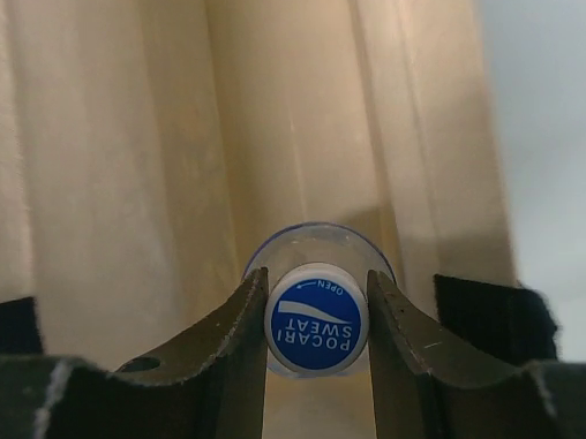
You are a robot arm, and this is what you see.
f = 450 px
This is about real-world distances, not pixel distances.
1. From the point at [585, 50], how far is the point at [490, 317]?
About 12.1 inches.
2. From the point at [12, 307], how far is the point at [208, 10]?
About 11.2 inches.
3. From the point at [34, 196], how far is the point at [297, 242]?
About 3.2 inches.
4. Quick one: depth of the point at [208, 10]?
That's 13.6 inches.
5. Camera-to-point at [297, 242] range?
That's 6.3 inches.
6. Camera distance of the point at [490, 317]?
Estimated at 4.5 inches.
